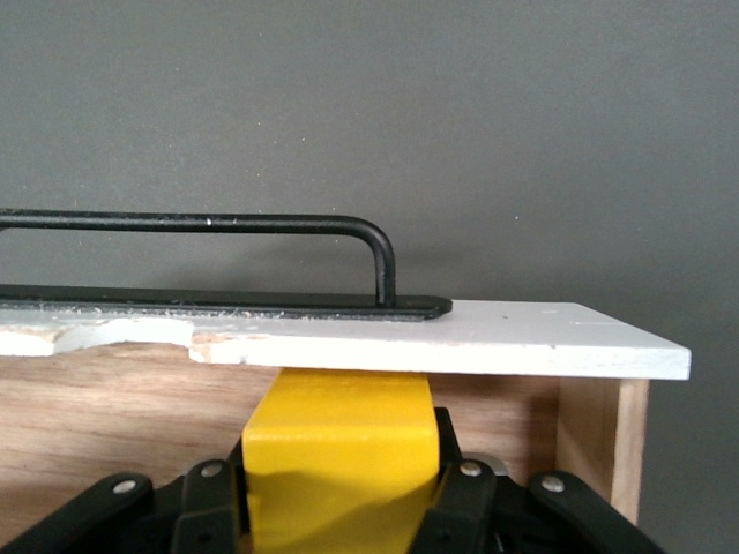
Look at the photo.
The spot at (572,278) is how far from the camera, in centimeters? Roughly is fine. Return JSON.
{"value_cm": 30}
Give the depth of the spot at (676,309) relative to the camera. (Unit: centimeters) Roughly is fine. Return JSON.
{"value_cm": 30}
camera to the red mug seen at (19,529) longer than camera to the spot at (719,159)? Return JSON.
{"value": null}
